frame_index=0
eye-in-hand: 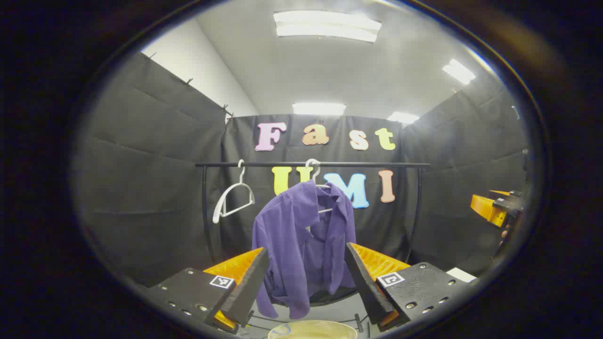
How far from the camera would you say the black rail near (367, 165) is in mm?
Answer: 500
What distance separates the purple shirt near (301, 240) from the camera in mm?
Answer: 485
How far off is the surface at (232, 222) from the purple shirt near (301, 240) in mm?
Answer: 903
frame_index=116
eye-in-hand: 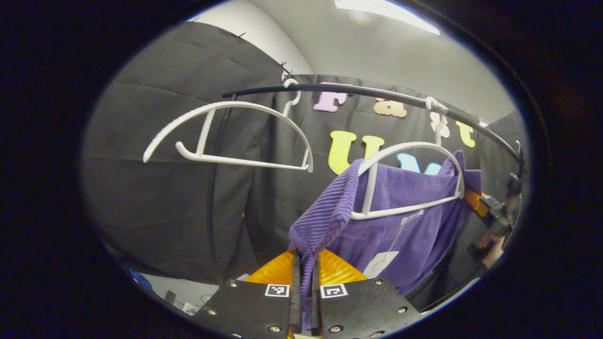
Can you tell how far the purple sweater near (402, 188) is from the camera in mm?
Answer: 158
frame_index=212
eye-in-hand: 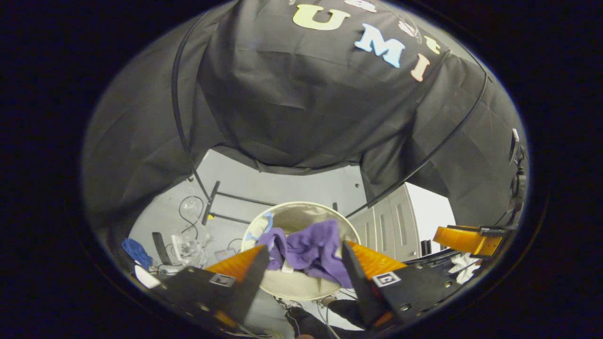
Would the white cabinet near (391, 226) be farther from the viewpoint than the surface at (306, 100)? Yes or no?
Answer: no
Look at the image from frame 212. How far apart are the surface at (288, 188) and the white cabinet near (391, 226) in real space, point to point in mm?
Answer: 765
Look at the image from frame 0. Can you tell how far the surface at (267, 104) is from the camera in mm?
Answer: 2982
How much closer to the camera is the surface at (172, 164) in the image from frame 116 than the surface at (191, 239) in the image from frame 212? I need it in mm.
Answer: 99
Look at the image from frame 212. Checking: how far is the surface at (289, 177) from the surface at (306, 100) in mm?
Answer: 669
